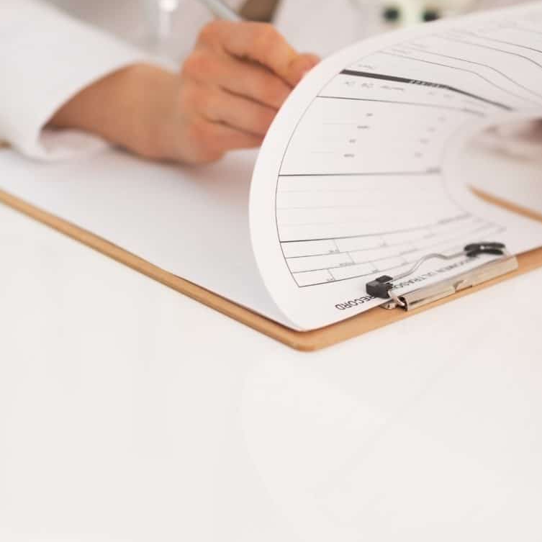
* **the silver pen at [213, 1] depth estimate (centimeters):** 96
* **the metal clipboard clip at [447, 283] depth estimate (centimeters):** 79
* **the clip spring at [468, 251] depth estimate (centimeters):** 84
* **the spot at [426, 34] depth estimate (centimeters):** 75
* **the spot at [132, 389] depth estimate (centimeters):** 69
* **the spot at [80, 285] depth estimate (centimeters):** 79
